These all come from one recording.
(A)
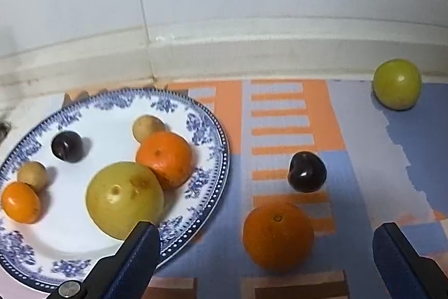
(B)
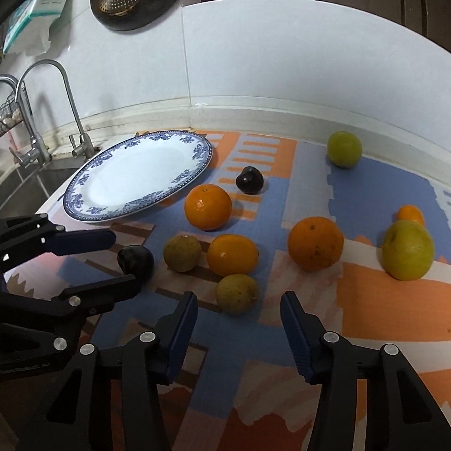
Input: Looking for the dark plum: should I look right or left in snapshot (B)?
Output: left
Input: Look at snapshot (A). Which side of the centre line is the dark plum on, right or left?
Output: right
